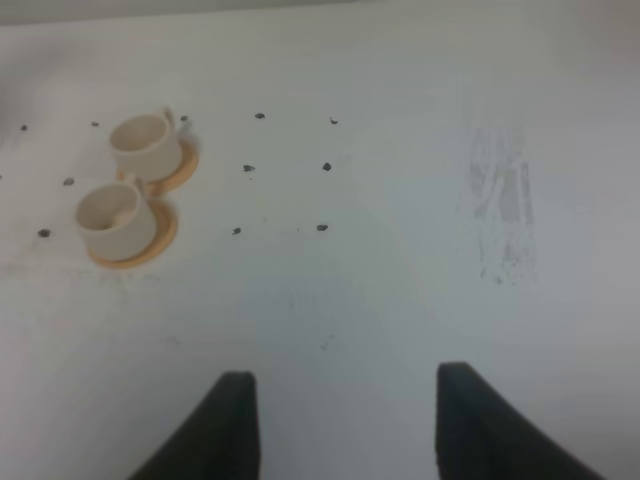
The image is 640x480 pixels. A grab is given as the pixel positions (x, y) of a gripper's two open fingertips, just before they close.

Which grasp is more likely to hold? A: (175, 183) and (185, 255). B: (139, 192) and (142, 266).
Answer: B

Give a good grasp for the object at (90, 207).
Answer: [[76, 254], [164, 208]]

